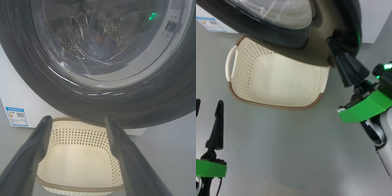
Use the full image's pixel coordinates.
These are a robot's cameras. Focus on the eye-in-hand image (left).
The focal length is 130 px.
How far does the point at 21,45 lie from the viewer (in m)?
0.286

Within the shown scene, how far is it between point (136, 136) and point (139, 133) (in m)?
0.030

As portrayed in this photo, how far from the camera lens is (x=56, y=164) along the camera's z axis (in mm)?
461

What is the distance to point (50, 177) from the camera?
42.1cm

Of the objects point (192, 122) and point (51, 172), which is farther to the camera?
point (192, 122)

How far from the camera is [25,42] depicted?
0.939 ft

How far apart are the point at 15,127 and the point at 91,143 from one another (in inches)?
13.00

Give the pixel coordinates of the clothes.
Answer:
[98, 46]

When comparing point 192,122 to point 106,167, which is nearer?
point 106,167

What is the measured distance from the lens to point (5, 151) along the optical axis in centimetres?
44.4

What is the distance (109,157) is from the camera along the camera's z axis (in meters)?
0.515

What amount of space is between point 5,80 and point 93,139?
371 mm

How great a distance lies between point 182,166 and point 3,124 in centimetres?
76.0

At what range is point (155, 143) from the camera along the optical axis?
624 millimetres

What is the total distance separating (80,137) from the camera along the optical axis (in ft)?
1.666

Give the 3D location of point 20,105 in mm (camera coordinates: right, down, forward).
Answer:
(-270, 29, 438)

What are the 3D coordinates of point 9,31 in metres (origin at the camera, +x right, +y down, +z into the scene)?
(-0.193, -0.146, 0.262)

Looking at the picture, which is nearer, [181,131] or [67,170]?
[67,170]
